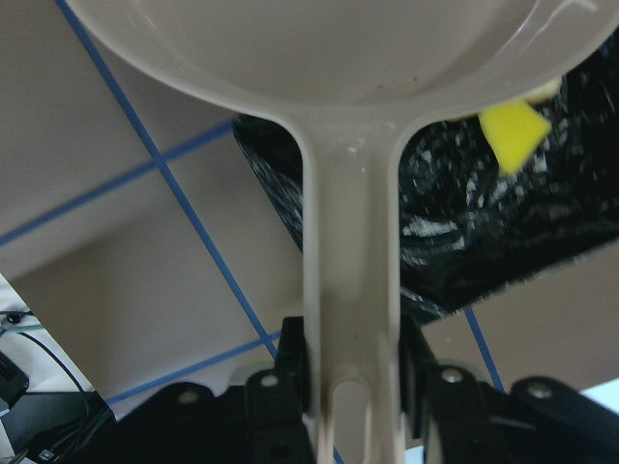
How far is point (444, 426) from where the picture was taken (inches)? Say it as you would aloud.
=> three inches
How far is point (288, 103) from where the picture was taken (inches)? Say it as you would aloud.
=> six inches
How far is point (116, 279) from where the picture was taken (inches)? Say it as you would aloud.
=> twenty inches
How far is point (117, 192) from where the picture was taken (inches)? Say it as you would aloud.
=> nineteen inches
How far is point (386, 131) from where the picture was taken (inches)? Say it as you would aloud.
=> six inches
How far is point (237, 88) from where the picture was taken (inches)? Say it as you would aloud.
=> seven inches
